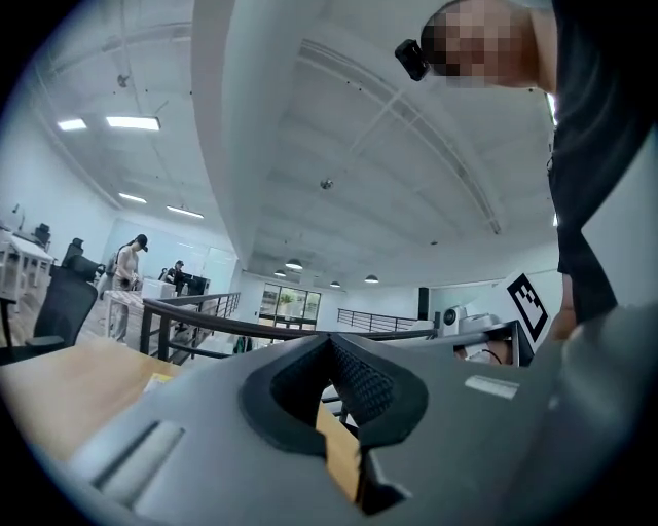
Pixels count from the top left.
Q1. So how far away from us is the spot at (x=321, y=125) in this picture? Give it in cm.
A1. 187.2 cm

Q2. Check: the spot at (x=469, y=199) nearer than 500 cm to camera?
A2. yes

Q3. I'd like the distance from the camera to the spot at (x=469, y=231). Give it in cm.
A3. 365.6 cm

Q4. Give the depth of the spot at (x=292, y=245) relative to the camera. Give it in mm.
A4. 6661 mm

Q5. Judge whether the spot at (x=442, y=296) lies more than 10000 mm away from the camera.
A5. no

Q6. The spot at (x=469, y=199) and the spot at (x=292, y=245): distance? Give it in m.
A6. 6.234 m

